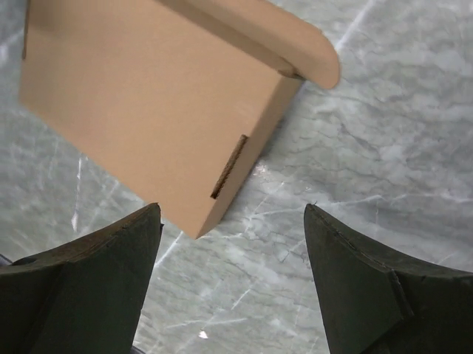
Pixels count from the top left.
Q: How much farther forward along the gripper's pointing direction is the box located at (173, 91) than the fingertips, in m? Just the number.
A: 0.077
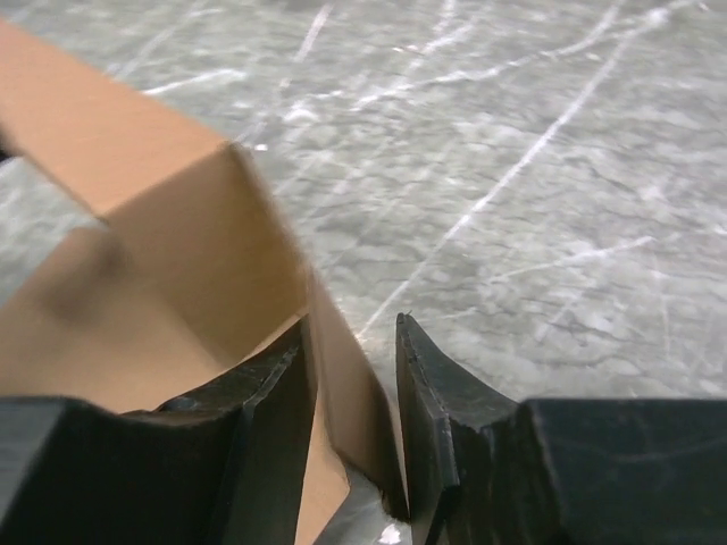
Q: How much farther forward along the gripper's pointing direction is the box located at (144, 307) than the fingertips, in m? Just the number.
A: 0.064
